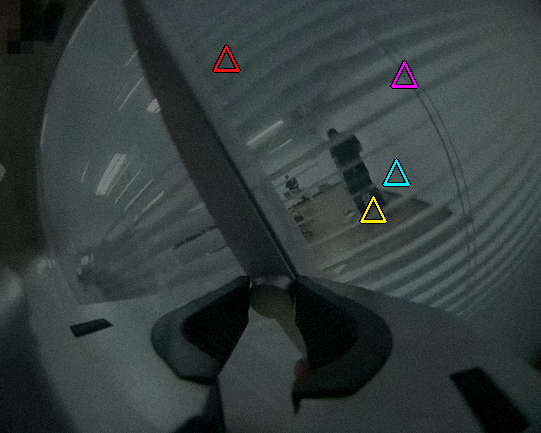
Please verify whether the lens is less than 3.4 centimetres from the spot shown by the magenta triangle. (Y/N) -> N.
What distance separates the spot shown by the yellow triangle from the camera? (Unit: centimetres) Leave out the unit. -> 11
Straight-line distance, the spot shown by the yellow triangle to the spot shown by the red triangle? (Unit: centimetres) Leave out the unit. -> 17
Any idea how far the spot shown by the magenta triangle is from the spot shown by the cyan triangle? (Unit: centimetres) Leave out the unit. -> 8
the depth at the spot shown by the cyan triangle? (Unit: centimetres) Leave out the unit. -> 10
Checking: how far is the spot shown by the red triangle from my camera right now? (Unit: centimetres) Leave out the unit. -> 10
